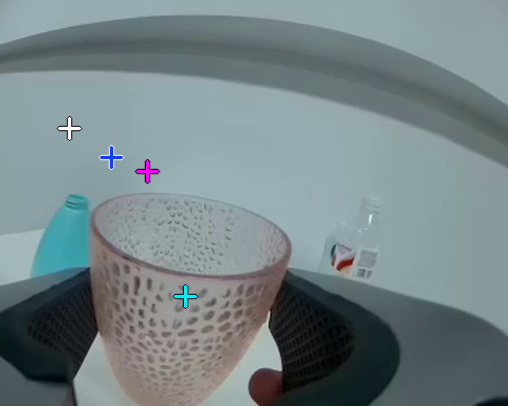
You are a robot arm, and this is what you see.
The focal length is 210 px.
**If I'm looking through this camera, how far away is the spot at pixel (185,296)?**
4.4 cm

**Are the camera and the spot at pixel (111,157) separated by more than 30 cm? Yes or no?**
Yes

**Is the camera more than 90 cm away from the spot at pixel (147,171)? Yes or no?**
No

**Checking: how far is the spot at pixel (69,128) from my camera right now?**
67.8 cm

